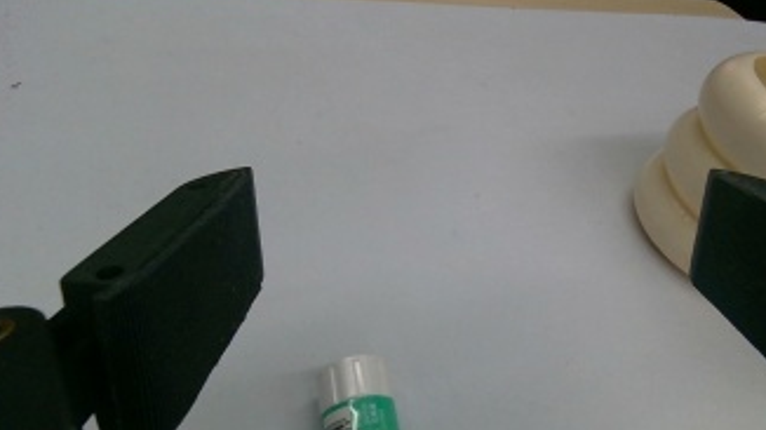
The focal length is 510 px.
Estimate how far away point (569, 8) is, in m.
0.52
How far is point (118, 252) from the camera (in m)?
0.07
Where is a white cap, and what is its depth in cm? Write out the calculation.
Pixel: (351, 379)
Edge pixels: (320, 387), (386, 372)
Span in the image = √((386 − 320)² + (387 − 372)²) = 68 px
True span ≈ 2.2 cm
Distance from the camera = focal length × true span ÷ span in the image = 510 × 2.2 ÷ 68 = 16.5 cm
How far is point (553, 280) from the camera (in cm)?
24.9
